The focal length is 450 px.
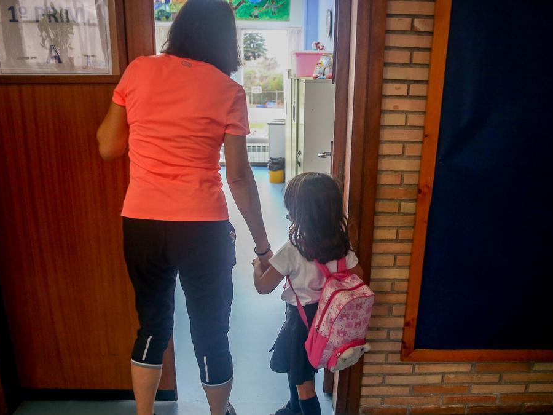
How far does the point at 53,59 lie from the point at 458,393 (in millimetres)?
2180

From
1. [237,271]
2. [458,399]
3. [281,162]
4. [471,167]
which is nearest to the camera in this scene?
[471,167]

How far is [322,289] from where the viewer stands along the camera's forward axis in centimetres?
164

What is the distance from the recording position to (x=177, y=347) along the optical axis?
2.52 m

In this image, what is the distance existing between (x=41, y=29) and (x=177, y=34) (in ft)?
2.08

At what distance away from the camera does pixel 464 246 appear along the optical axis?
1733 millimetres

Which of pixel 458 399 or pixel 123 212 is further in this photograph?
pixel 458 399

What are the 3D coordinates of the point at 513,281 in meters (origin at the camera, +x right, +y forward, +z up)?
(0.97, 1.78, -0.30)

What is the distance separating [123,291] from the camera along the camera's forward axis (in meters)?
1.96

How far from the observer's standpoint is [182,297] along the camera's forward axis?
3.18 meters

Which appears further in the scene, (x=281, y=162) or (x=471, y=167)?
(x=281, y=162)

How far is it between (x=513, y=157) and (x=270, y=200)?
13.2 ft

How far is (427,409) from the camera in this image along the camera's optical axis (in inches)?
78.1

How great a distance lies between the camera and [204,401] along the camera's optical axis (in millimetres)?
2089

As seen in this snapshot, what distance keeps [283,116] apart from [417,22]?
6.30m

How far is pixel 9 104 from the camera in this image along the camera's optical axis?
176 centimetres

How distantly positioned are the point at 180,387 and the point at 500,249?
1.59 meters

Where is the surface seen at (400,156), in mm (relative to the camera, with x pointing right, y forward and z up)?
(472, 1683, 194)

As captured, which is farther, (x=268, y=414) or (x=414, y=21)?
(x=268, y=414)

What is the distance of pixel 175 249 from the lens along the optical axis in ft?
4.83

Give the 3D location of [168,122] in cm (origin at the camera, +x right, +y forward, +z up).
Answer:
(-33, 139, 26)

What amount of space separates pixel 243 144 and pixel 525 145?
105cm

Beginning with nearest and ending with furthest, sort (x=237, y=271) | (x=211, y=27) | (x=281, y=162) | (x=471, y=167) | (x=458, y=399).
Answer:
1. (x=211, y=27)
2. (x=471, y=167)
3. (x=458, y=399)
4. (x=237, y=271)
5. (x=281, y=162)
